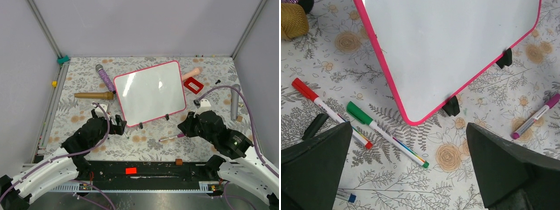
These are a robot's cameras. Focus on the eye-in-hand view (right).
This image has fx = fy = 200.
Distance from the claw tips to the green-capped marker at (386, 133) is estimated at 12.8 cm.
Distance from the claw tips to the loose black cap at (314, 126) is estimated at 16.4 cm.
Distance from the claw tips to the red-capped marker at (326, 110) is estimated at 16.0 cm.
